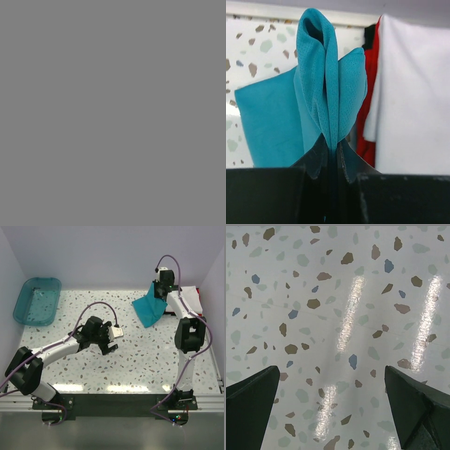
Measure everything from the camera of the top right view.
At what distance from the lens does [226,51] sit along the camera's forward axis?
0.879ft

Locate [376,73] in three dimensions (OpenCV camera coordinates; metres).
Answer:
(0.048, -0.048, 0.231)

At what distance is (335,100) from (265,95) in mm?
187

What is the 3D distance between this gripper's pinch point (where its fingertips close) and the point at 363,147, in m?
0.097

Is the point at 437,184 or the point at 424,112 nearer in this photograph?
the point at 437,184

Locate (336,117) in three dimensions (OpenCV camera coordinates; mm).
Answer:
(-1, 4, 111)

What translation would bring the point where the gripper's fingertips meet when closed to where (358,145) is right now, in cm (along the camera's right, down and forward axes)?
(3.1, 2.5, 9.5)

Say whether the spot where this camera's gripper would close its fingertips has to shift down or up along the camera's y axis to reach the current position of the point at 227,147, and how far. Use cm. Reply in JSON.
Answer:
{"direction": "down", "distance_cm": 3.2}

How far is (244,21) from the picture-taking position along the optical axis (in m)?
0.271

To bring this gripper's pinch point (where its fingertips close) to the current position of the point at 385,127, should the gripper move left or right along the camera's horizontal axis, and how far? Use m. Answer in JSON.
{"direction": "right", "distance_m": 0.061}

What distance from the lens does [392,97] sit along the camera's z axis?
0.732 ft

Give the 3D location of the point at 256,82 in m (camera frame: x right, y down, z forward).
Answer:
(-0.122, -0.045, 0.272)

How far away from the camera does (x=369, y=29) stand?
0.926ft

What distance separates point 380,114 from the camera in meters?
0.216

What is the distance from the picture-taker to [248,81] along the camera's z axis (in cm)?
27.1

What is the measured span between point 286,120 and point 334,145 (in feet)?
0.561

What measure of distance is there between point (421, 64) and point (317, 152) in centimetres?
19.5

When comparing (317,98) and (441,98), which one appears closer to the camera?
(317,98)

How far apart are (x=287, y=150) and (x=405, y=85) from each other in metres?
0.181

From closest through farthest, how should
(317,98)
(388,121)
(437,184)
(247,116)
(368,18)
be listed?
(437,184) < (317,98) < (388,121) < (247,116) < (368,18)

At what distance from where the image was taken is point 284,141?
26.2cm

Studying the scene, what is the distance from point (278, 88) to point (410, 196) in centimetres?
26.1

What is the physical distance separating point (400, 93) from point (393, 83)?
1.5 centimetres

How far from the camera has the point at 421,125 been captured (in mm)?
226

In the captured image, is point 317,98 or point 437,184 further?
point 317,98

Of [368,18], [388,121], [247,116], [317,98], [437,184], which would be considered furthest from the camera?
[368,18]

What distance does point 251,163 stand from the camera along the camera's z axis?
0.270 m
